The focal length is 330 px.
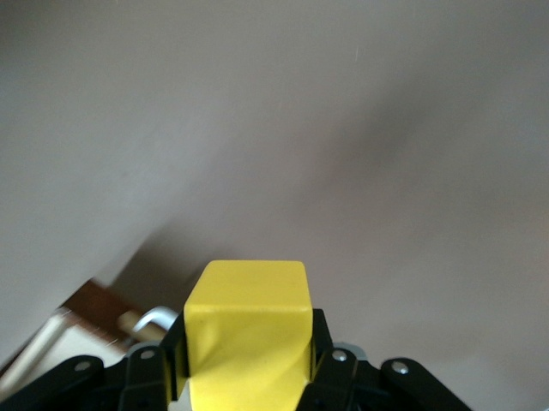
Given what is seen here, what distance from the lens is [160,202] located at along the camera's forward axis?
50.9 cm

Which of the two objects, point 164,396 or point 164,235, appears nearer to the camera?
point 164,396

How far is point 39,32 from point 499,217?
0.737m

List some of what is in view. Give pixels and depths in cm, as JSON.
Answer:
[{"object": "yellow block", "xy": [246, 330], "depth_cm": 12.8}]

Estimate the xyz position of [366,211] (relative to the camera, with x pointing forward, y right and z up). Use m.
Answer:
(0.527, 0.143, -0.008)

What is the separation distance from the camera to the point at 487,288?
571mm

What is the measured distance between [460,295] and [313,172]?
0.340 metres

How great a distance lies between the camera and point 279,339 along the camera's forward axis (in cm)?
12.8

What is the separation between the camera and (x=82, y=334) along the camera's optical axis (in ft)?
1.384

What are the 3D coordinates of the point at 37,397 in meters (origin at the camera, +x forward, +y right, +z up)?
(0.094, -0.068, -0.054)

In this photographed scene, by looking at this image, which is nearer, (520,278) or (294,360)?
(294,360)

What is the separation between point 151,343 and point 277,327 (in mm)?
50

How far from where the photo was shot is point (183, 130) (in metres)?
0.485

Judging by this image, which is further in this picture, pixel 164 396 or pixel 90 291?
pixel 90 291

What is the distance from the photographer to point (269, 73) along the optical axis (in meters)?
0.472

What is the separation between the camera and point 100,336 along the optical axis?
353mm

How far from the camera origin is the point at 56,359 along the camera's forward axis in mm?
429

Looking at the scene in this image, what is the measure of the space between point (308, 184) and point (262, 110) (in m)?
0.130
